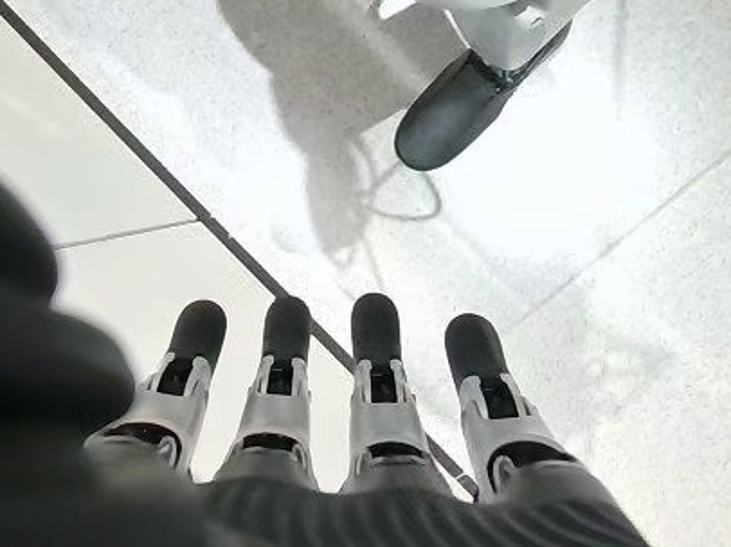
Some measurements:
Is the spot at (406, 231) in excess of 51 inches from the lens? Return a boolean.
false
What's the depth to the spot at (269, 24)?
roughly 20.9 inches
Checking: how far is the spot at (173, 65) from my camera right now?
roughly 21.7 inches
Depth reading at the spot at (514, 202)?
roughly 20.9 inches
